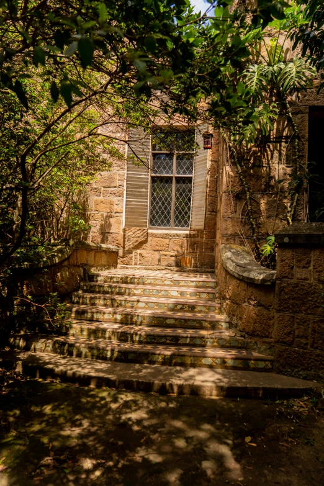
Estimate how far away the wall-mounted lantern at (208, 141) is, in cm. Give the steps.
Edges: (207, 133), (207, 149)
Physical size ≈ 36.8 cm
Size in the image = 149 - 133 = 16 px
Focal length ≈ 290 px
Distance from the camera = focal length × physical size / size in the image = 290 × 36.8 / 16 = 667.0 cm
